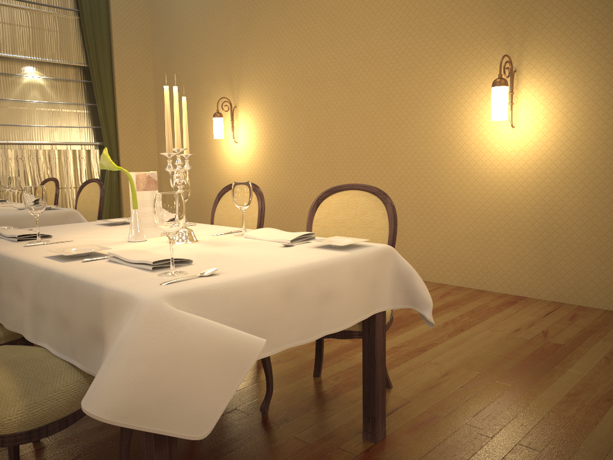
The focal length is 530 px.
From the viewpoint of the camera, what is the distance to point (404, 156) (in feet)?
15.3

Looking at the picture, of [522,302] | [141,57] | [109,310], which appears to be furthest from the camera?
[141,57]

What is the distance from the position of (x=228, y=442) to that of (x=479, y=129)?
314 centimetres

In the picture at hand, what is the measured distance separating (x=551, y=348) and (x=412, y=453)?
143 cm

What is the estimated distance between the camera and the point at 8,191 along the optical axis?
618 centimetres

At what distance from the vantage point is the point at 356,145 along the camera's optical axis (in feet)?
16.4

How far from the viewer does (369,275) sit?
1850 millimetres

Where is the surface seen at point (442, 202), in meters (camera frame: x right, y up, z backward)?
(1.14, 0.23, -4.45)

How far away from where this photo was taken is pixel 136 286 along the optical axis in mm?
1341

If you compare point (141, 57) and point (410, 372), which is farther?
point (141, 57)

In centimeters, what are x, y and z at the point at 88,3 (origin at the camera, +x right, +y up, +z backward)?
(-268, 279, -653)

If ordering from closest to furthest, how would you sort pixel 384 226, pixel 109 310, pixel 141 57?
1. pixel 109 310
2. pixel 384 226
3. pixel 141 57

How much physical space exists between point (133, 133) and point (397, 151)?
13.0 feet

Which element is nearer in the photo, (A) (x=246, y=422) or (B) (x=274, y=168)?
(A) (x=246, y=422)

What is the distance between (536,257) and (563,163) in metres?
0.72

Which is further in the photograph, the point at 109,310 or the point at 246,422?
the point at 246,422

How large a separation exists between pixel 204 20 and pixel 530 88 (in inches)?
160

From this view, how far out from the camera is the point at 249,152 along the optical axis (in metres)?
6.05

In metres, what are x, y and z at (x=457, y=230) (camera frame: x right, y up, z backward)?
(1.25, -0.01, -4.39)

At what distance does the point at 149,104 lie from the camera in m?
7.21

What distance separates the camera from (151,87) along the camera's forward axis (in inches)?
284

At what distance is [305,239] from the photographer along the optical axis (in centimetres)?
208

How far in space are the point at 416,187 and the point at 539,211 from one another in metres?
1.05
